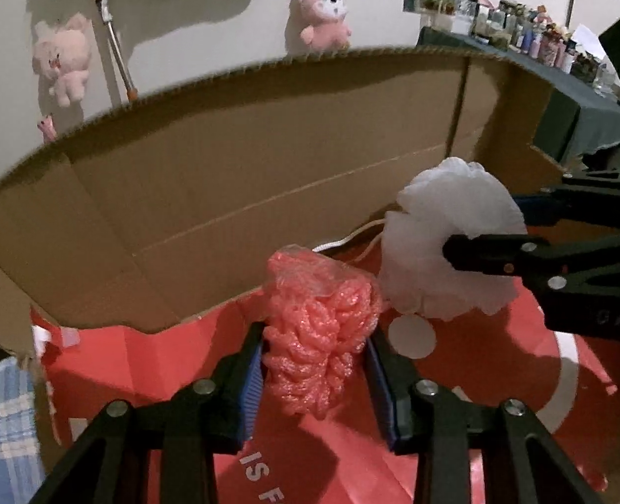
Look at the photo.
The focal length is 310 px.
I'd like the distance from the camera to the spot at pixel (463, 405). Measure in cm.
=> 6.8 cm.
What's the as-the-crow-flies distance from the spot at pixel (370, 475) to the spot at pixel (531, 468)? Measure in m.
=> 0.104 m.
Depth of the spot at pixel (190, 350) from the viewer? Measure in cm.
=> 17.1 cm.
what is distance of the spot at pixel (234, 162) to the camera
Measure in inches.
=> 5.0 in.
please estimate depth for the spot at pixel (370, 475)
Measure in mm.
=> 122 mm.
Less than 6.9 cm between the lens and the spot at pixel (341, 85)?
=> Nope.
